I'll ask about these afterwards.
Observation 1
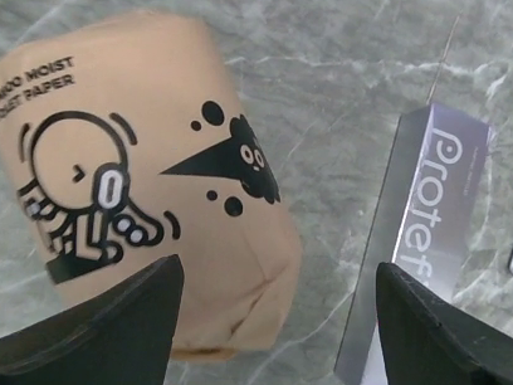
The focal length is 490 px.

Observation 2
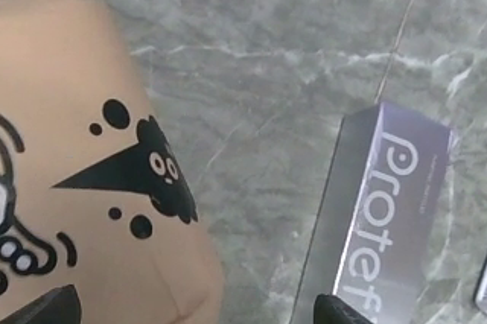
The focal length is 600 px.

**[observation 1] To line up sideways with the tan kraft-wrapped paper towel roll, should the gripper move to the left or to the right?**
left

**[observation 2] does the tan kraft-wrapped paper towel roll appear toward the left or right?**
left

